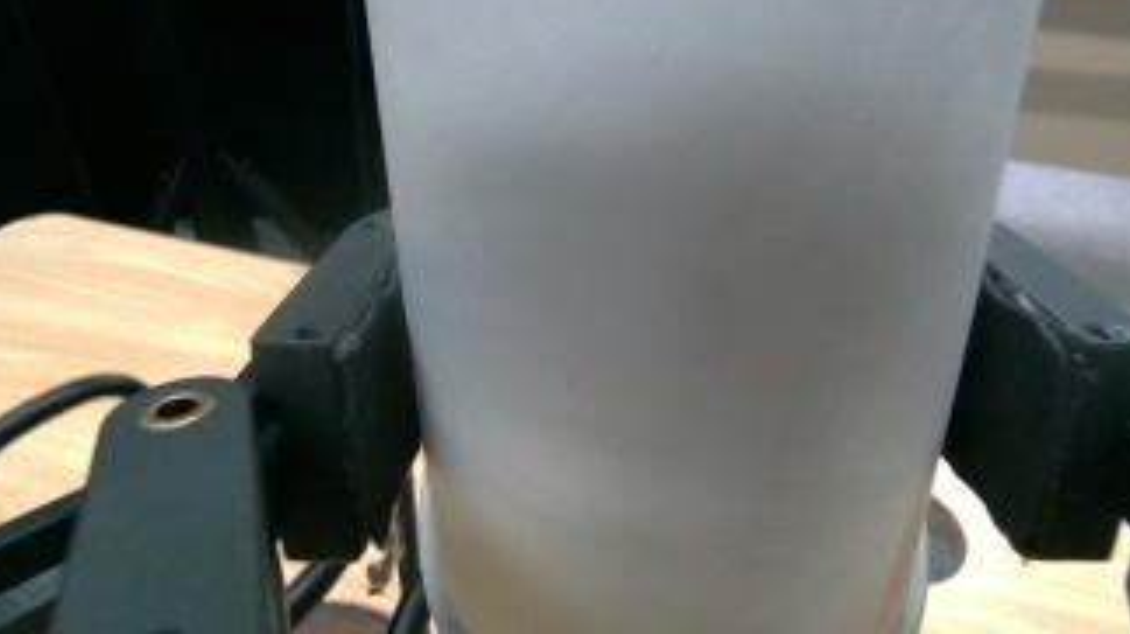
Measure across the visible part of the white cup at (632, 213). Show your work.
Physical span ~ 5.1 cm
Opposite edges: (397, 213), (991, 213)
Span in pixels = 991 - 397 = 594 px
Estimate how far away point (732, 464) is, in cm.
6.2
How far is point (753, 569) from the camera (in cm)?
6.8
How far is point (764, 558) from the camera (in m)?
0.067
